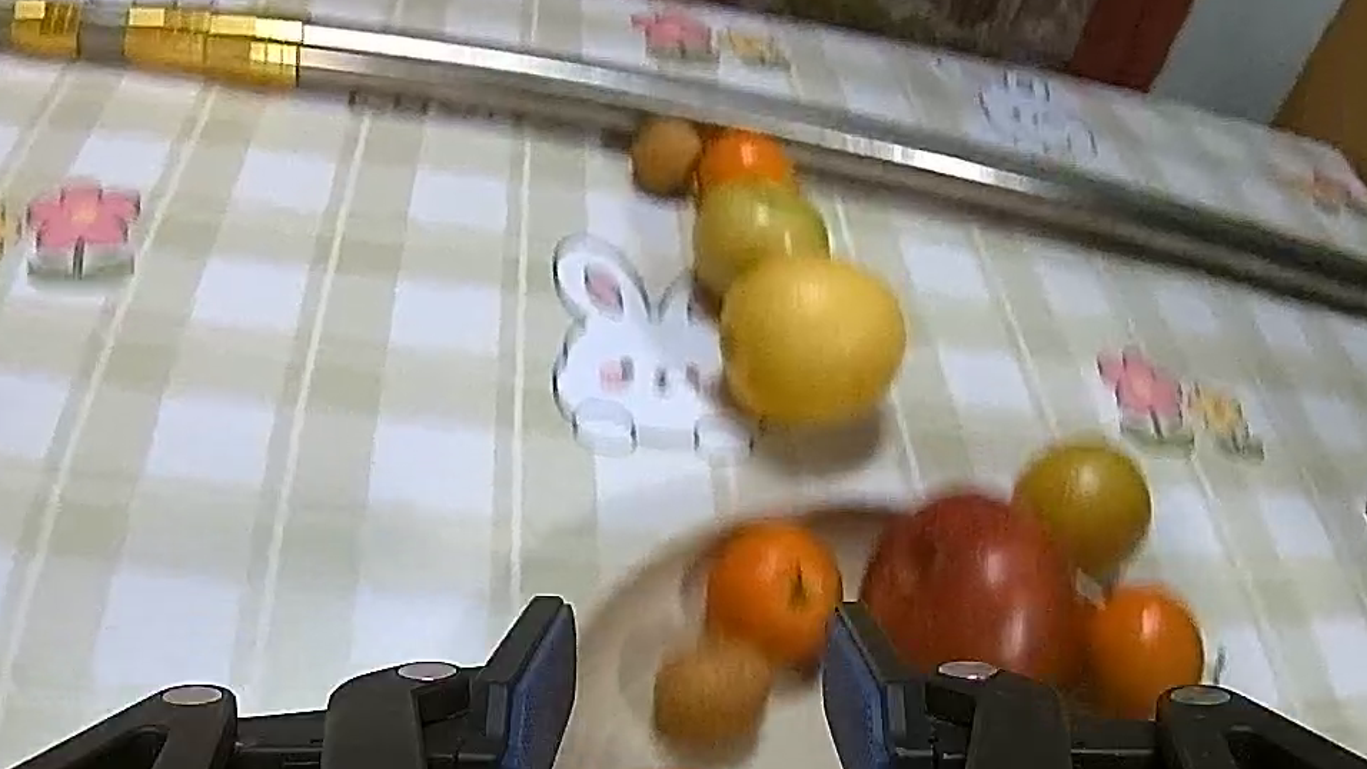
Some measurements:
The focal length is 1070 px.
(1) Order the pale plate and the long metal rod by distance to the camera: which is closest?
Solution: pale plate
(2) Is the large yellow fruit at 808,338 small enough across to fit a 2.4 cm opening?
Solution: No
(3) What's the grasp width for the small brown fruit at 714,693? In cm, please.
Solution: 2.8
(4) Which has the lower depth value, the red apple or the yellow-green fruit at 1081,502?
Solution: red apple
